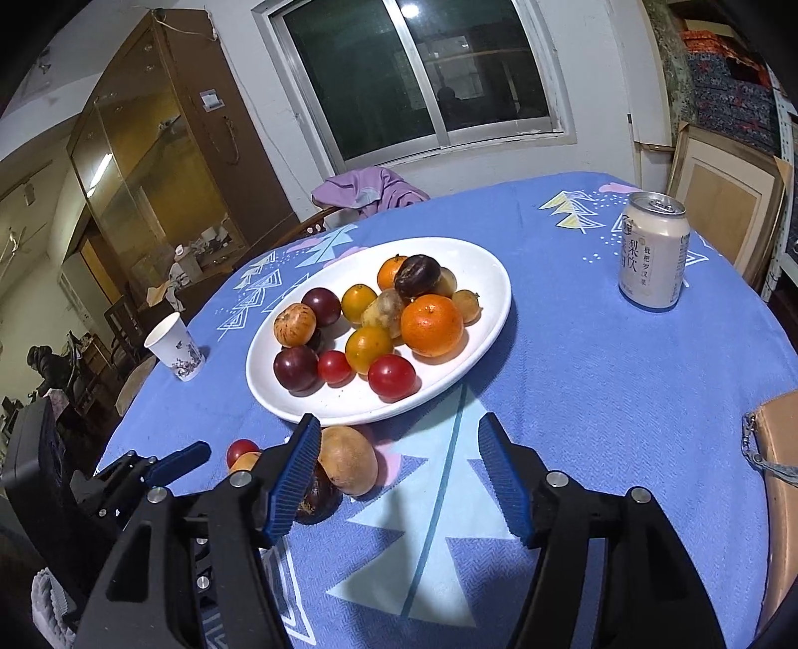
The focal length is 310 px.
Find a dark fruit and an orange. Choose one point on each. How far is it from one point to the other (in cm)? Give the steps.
Dark fruit: pixel (295, 366), depth ~ 23.6 cm
Orange: pixel (430, 321), depth ~ 21.5 cm
Difference in the image plane ~ 11.1 cm
Depth difference = 23.6 - 21.5 = 2.1 cm
Straight-line distance = sqrt(difference in the image plane**2 + depth difference**2) = sqrt(11.1**2 + 2.1**2) = 11.3 cm
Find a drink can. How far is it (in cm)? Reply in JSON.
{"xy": [655, 239], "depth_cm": 16.3}
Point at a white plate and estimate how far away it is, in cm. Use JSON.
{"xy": [478, 271], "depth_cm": 28.6}
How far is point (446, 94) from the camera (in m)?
1.022
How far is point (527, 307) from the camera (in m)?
0.258
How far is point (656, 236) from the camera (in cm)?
16.1
